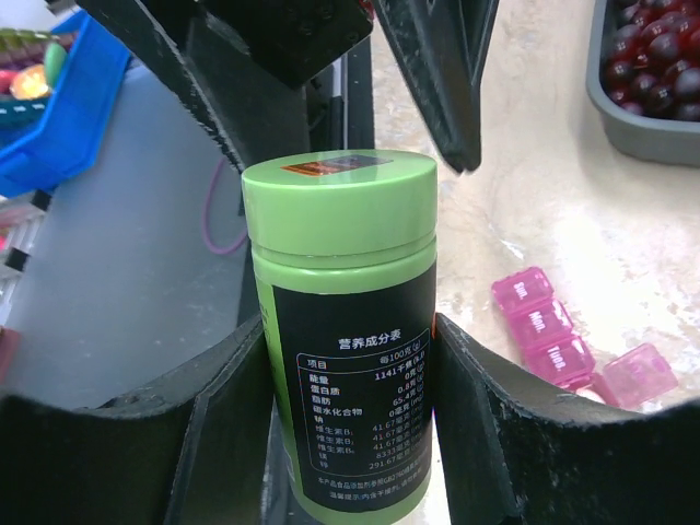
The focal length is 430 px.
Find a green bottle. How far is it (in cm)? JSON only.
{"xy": [341, 221], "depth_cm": 9.0}
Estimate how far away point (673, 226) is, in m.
0.319
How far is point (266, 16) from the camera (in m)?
0.153
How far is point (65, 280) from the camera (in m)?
0.581
